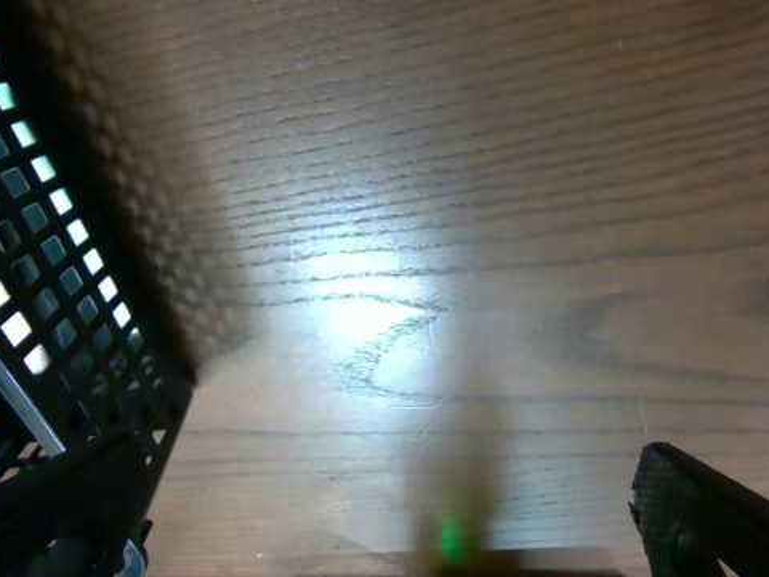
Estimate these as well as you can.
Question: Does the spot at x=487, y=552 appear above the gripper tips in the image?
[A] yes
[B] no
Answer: [B] no

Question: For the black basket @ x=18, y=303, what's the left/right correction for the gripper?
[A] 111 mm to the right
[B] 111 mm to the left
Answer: [B] 111 mm to the left

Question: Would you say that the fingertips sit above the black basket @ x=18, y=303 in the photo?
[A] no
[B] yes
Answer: [A] no

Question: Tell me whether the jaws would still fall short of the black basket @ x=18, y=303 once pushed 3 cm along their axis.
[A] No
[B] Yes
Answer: [B] Yes

